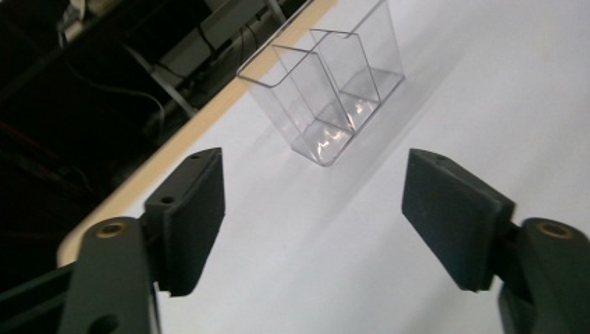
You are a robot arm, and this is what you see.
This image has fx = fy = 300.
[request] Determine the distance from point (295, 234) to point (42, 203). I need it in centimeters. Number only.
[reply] 144.9
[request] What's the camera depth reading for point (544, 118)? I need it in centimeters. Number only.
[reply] 21.6
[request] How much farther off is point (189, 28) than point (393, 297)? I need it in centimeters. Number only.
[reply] 104.9
